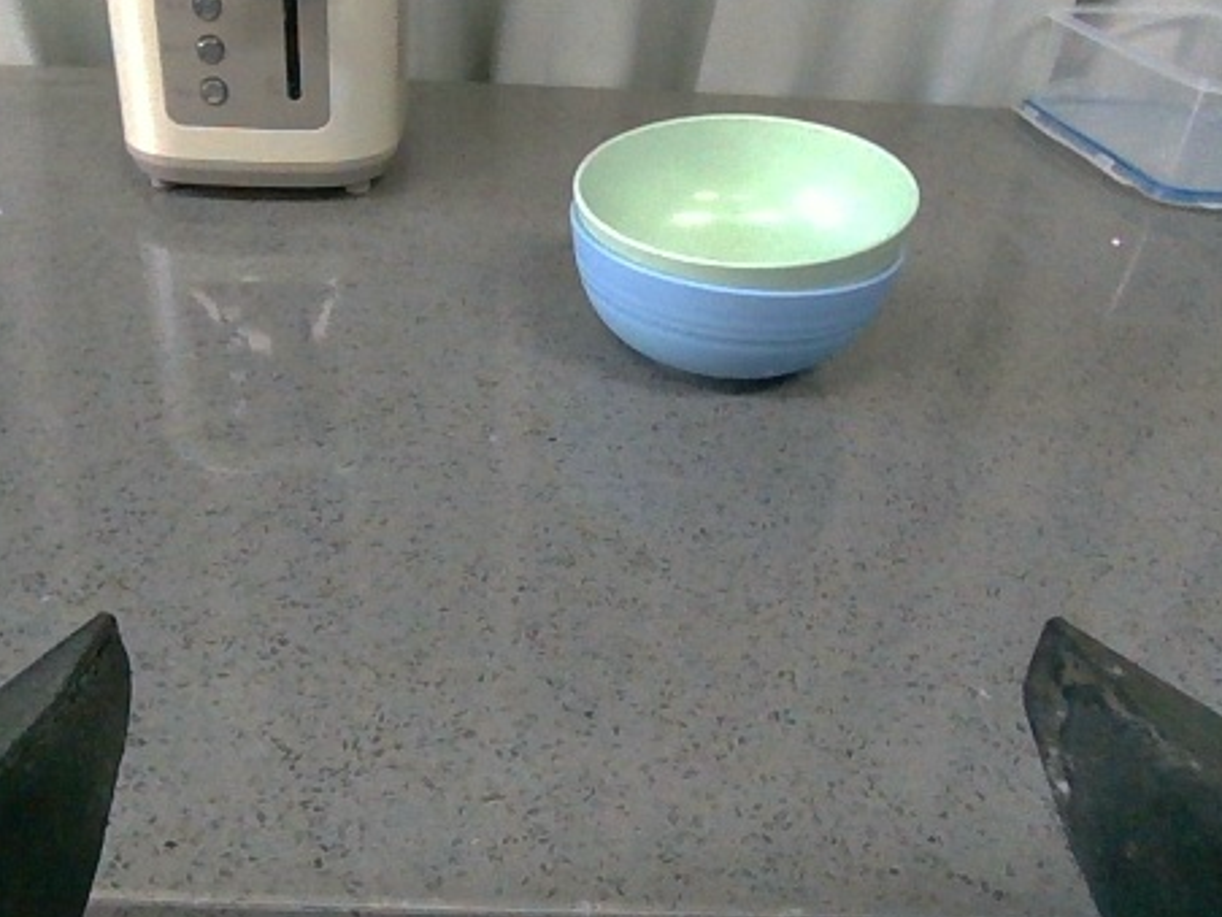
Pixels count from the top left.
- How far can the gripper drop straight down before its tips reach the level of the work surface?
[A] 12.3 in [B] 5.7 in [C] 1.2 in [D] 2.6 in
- [B]
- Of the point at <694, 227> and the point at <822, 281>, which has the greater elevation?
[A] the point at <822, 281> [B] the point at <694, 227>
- [A]
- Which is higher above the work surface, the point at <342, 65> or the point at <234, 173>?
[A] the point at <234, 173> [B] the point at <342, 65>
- [B]
